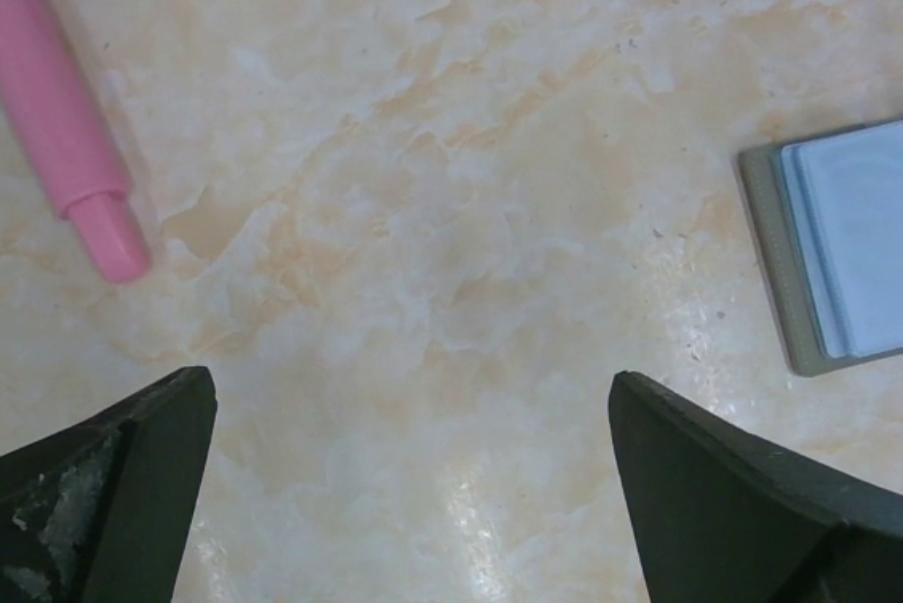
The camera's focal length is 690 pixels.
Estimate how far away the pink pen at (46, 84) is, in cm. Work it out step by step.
Real span ≈ 3.4 cm
Edges: (3, 107), (77, 69)
Span in pixels = √((77 − 3)² + (107 − 69)²) = 83 px
Depth = focal length × real span / span in pixels = 690 × 3.4 / 83 = 28.3 cm
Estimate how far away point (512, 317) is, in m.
0.310
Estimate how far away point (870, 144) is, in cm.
29.7
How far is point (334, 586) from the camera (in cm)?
30.5
